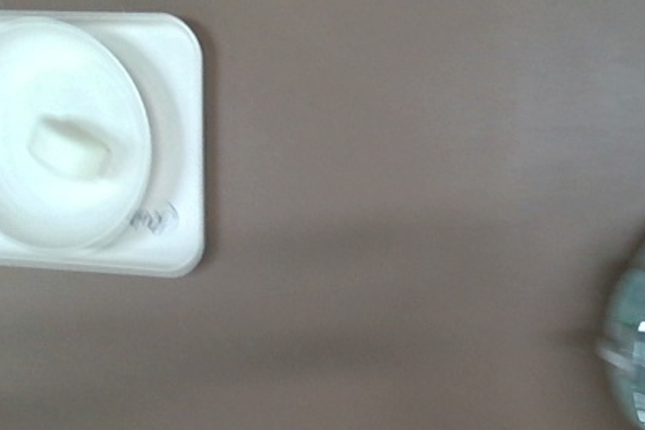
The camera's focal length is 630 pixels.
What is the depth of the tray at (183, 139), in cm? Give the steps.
Real size ≈ 22.6 cm
Edge pixels: (40, 266), (45, 11)
Size in pixels = √((45 - 40)² + (266 - 11)²) = 255 px
Depth = focal length · real size / size in pixels = 630 · 22.6 / 255 = 55.8 cm
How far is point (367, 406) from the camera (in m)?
0.564
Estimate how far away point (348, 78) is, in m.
0.511
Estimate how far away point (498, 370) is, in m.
0.539
